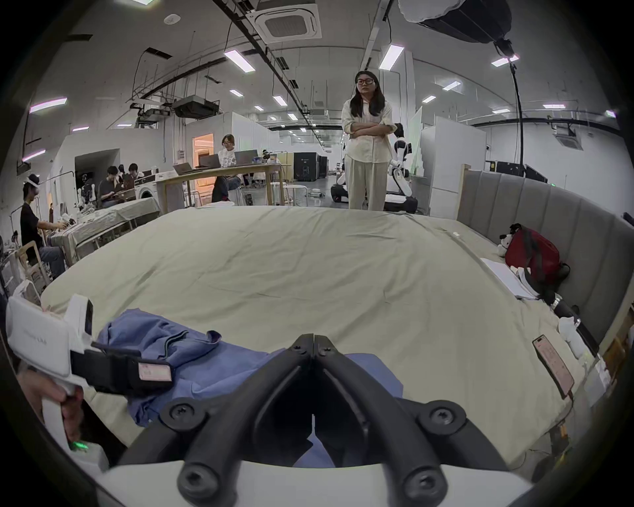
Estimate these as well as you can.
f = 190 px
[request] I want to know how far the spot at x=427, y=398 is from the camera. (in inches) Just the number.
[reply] 6.3
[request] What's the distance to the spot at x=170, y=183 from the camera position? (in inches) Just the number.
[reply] 70.8
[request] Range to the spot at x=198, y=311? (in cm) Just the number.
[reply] 29.0
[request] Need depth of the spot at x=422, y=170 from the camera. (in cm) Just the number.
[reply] 287.5
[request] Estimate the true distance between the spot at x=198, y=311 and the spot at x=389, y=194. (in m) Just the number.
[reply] 3.085
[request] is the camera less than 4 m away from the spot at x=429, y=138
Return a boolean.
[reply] true
